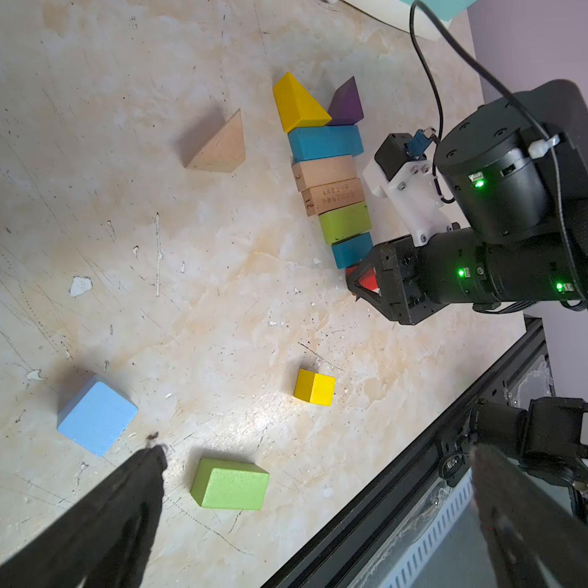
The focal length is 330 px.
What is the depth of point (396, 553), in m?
0.36
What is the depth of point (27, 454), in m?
0.19
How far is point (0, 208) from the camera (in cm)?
19.4
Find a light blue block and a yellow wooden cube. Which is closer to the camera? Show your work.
Light blue block: pixel (97, 415), depth ≈ 19.0 cm
Yellow wooden cube: pixel (313, 386), depth ≈ 29.1 cm
Depths: 19.0 < 29.1
Closer: light blue block
